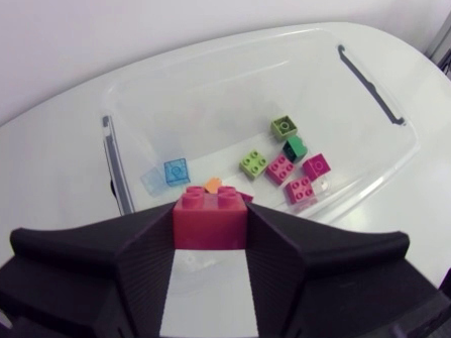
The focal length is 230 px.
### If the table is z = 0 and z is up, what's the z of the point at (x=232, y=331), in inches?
0.0 in

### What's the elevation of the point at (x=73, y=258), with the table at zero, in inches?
11.1 in

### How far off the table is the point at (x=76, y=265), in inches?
11.0 in

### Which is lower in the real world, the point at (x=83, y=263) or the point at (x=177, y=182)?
The point at (x=177, y=182)

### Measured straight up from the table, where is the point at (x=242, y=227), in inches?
8.8 in

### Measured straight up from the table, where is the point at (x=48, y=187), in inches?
0.0 in

